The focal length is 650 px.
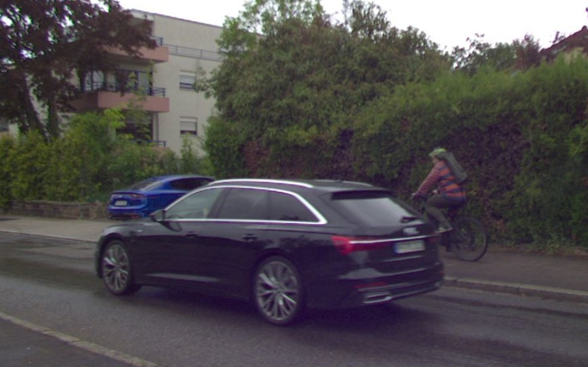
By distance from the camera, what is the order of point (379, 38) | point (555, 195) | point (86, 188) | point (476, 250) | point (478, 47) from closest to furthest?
point (476, 250)
point (555, 195)
point (379, 38)
point (86, 188)
point (478, 47)

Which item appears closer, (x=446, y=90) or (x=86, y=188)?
(x=446, y=90)

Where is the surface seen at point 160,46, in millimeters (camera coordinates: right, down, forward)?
(-7451, -7550, 37618)

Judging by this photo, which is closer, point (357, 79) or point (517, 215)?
point (517, 215)

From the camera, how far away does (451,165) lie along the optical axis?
9976 millimetres

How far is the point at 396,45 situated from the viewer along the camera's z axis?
1476 centimetres

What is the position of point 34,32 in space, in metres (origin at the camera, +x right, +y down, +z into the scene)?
(-10.61, -6.07, 27.99)

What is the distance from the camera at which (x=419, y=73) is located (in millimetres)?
14389

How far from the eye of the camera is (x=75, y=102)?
3614 centimetres

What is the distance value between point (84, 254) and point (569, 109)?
9774 mm

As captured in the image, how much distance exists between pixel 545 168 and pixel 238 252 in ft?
19.6

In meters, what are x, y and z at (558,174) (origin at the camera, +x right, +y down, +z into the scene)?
(4.36, -0.14, 10.34)

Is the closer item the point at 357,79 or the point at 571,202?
the point at 571,202

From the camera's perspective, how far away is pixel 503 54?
65211 mm

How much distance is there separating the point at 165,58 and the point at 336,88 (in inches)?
991

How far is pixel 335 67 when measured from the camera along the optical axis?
14846mm

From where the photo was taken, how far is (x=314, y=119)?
1435 cm

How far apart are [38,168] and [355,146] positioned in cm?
1585

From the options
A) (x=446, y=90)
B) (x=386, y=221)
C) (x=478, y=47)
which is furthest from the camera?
(x=478, y=47)

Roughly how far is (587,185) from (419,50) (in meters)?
6.67

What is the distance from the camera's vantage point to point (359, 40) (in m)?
15.3

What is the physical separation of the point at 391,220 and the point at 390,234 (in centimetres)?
13

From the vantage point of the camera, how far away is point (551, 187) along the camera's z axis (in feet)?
34.4
